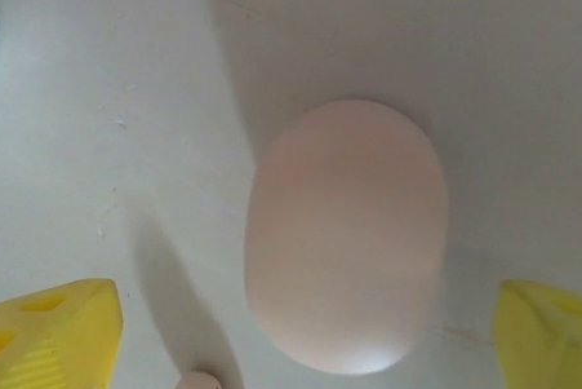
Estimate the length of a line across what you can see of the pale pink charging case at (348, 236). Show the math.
Physical size ≈ 4.1 cm
Opposite edges: (246, 223), (444, 249)
Apparent size = √((444 - 246)² + (249 - 223)²) = 200 px
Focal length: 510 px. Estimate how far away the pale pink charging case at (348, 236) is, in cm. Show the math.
Depth = focal length × physical size / apparent size = 510 × 4.1 / 200 = 10.5 cm
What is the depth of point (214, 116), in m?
0.127
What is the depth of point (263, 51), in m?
0.119
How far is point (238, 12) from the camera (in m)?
0.118
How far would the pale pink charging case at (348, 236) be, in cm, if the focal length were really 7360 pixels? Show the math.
Depth = focal length × physical size / apparent size = 7360 × 4.1 / 200 = 150.9 cm
